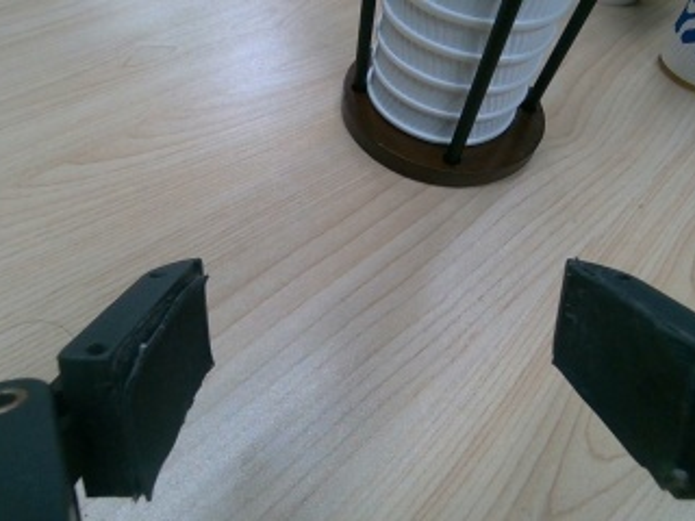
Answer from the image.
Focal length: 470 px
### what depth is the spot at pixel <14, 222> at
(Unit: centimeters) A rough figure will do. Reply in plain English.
I'd estimate 18 cm.

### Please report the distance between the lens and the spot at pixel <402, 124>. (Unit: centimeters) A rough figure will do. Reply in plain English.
Roughly 23 cm from the viewpoint.

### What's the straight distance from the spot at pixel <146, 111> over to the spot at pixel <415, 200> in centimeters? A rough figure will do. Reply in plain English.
Estimated: 14 cm.

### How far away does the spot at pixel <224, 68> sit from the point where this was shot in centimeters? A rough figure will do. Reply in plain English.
25 cm from the camera.

